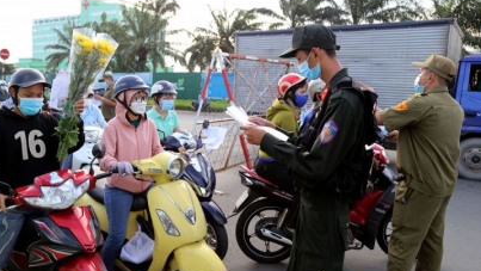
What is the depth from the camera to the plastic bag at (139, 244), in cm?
303.7
